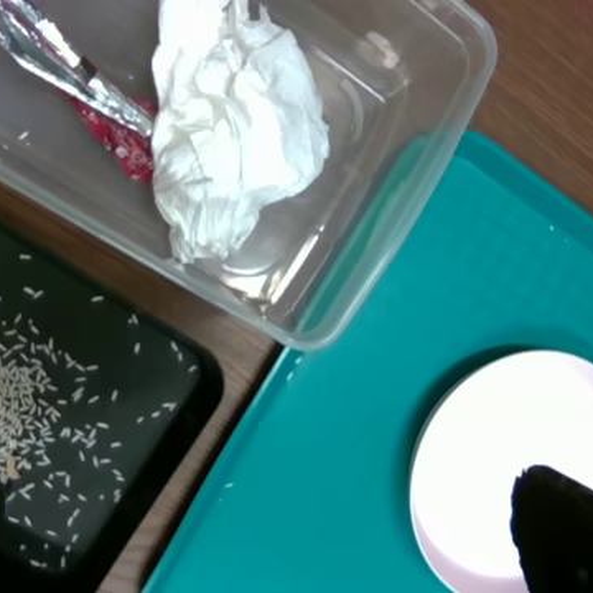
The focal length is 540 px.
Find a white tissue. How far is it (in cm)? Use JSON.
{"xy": [242, 130], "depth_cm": 29.4}
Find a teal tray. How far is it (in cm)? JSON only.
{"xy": [513, 277], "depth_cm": 38.5}
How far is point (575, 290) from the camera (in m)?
0.395
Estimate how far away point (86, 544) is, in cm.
33.8
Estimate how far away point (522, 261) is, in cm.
38.5
